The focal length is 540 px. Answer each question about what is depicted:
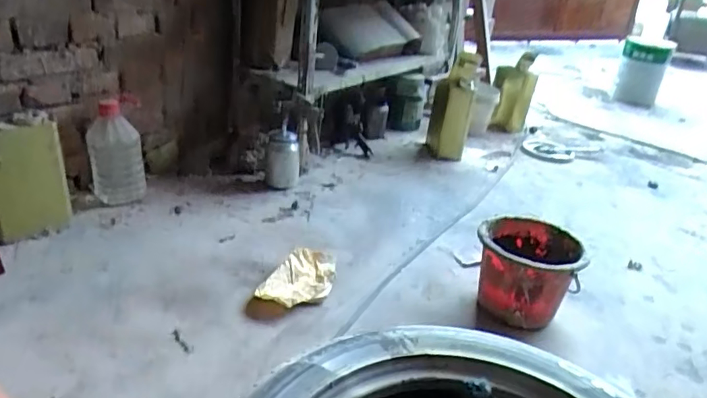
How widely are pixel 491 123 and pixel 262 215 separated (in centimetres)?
106.5

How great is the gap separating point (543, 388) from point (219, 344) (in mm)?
552

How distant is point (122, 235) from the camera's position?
124.5cm

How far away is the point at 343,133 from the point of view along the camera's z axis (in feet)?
6.13

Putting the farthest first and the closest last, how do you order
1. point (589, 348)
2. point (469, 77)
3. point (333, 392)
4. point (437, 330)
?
point (469, 77) → point (589, 348) → point (437, 330) → point (333, 392)

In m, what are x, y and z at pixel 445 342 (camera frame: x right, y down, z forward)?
(0.123, 0.192, 0.723)

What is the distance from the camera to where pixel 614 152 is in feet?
6.63

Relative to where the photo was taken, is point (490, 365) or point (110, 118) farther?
point (110, 118)

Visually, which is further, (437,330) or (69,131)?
(69,131)

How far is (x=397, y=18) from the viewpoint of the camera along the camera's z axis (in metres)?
1.80

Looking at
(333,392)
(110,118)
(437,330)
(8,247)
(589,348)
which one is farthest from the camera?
(110,118)

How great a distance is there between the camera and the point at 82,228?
125.4 centimetres

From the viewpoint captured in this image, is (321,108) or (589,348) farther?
(321,108)

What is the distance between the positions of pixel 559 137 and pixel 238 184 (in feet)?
4.04

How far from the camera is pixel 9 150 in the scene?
1.19 metres

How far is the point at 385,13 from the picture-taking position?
1753 millimetres

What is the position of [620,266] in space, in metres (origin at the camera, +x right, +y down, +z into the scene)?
(0.643, 0.163, 1.301)

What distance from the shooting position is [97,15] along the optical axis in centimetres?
134.8

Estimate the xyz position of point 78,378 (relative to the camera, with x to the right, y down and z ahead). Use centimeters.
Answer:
(-44.5, 29.0, 87.4)

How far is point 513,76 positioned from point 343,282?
118.2 centimetres

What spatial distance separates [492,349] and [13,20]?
3.960 ft

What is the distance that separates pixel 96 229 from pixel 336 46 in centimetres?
87.7

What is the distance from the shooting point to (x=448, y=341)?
72.3cm
